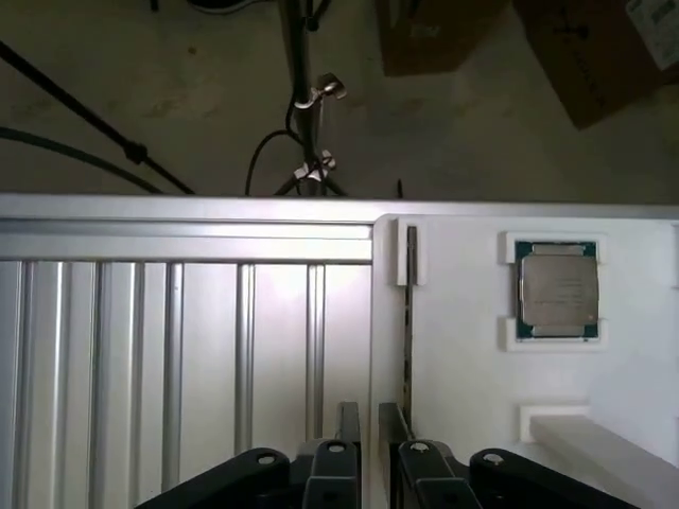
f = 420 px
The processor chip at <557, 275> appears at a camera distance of 22.2 centimetres.
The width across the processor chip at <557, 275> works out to 4.4 centimetres.
